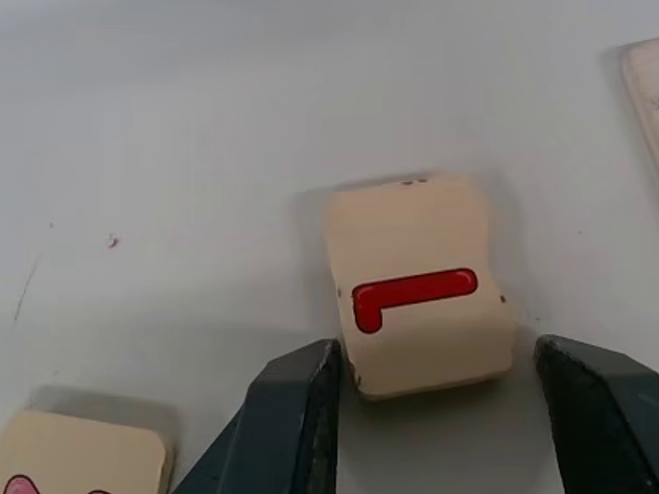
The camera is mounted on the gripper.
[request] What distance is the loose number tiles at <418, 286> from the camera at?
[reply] about 0.102 m
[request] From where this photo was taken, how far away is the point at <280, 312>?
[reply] about 0.107 m
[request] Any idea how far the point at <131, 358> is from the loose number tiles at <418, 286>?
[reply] about 0.049 m
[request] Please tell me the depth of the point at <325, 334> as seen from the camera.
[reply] about 0.105 m
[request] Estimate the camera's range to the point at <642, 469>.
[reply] about 0.061 m
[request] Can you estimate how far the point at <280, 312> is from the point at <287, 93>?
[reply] about 0.043 m
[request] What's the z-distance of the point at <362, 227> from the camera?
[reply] about 0.108 m
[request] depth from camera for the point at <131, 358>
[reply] about 0.107 m
